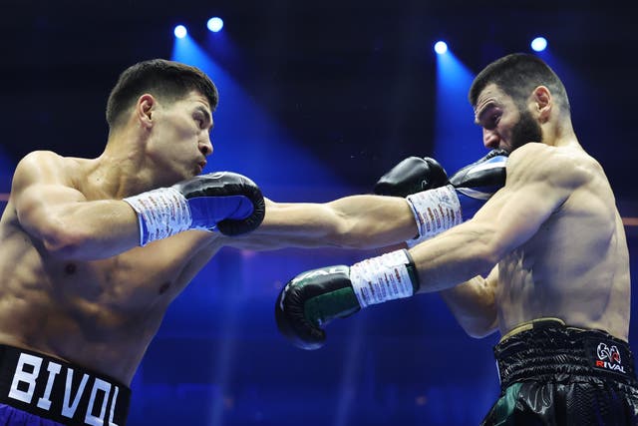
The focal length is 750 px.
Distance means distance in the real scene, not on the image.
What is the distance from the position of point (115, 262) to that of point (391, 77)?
3764 mm

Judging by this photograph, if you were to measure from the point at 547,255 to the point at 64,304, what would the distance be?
143 centimetres

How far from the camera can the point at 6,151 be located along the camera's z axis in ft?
19.5

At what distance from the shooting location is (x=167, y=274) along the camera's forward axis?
2459 millimetres

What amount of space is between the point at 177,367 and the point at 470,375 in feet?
7.88

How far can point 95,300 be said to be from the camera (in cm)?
226

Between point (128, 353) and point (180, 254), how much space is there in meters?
0.37

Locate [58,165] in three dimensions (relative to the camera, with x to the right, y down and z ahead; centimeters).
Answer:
(-79, -15, 229)

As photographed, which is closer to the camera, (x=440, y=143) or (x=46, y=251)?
(x=46, y=251)

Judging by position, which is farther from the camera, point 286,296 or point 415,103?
point 415,103

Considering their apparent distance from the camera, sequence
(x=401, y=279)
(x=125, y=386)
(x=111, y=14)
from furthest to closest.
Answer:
1. (x=111, y=14)
2. (x=125, y=386)
3. (x=401, y=279)

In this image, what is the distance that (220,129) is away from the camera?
19.6 ft

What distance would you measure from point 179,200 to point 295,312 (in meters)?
0.50

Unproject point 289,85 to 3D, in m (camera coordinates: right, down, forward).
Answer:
(-0.23, -0.98, 5.81)

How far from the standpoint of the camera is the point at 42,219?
2043 mm

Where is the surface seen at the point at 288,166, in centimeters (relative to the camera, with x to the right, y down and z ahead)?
(-25, -38, 614)

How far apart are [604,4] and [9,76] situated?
4376mm

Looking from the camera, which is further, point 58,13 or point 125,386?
point 58,13

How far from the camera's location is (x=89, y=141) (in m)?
5.88

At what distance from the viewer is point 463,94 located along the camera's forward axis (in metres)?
5.77

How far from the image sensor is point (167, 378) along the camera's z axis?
6242mm

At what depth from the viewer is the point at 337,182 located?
20.5ft

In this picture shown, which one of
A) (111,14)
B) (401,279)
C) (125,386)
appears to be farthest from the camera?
(111,14)
